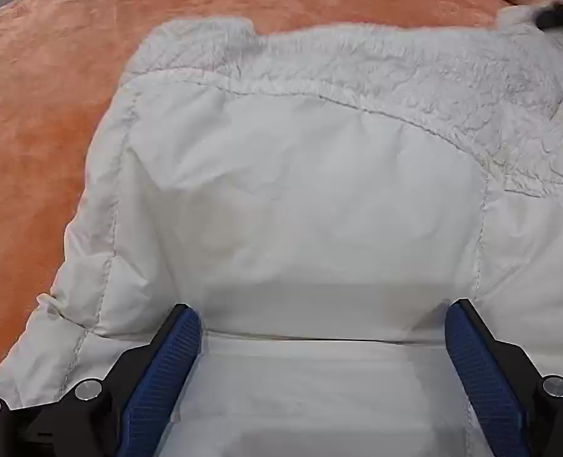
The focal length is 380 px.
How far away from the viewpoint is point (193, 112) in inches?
4.88

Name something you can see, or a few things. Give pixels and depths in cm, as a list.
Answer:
- white puffer jacket (321, 181): 11.7 cm

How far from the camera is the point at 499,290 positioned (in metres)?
0.11

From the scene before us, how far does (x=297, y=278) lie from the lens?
0.11 metres

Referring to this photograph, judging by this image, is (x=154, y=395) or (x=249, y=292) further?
(x=249, y=292)

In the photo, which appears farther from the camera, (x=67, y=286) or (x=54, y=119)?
(x=54, y=119)

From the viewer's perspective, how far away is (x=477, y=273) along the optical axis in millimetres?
115

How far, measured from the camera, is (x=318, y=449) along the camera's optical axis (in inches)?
3.46

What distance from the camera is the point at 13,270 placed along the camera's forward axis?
0.355 ft

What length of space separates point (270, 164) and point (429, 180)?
0.170ft

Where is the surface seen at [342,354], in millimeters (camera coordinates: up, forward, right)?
(-37, 109, 18)

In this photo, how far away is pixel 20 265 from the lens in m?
0.11

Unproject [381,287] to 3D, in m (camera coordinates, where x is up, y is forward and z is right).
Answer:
(-0.018, 0.111, 0.029)

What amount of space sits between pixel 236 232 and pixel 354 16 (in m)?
0.28

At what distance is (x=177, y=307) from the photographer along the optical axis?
10.4cm

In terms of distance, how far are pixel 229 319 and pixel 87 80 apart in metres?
0.16

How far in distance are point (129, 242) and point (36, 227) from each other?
0.05 metres
